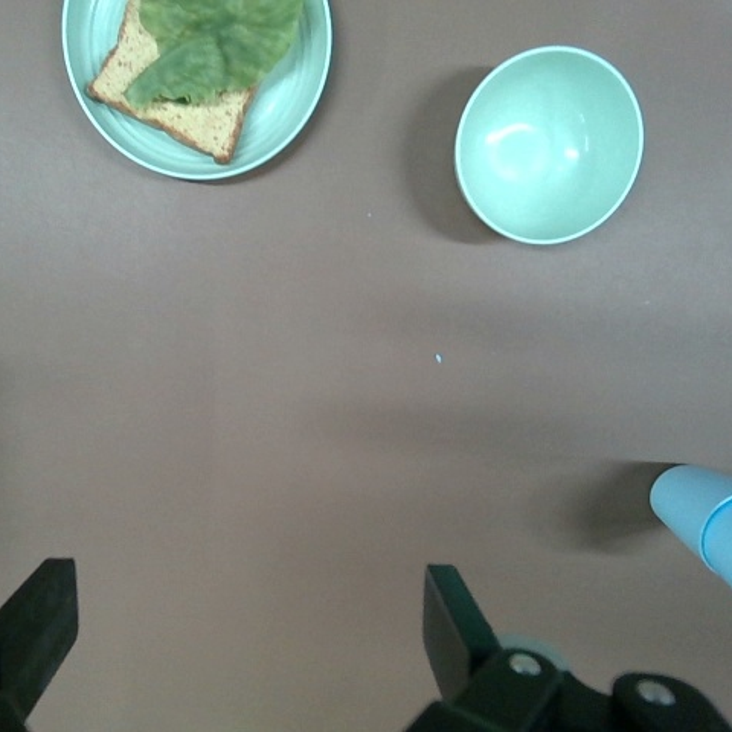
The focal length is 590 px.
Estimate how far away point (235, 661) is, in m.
0.568
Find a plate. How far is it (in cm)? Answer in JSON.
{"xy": [288, 95], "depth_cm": 45.5}
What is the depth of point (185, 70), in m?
0.421
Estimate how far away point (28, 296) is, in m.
0.497
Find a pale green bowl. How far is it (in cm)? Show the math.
Position in the image: (549, 136)
Opposite edges: (484, 79), (615, 210)
Apparent span = √((615 - 484)² + (210 - 79)²) = 185 px
Physical span ≈ 13.4 cm
Distance = focal length × physical span / apparent span = 590 × 13.4 / 185 = 42.7 cm
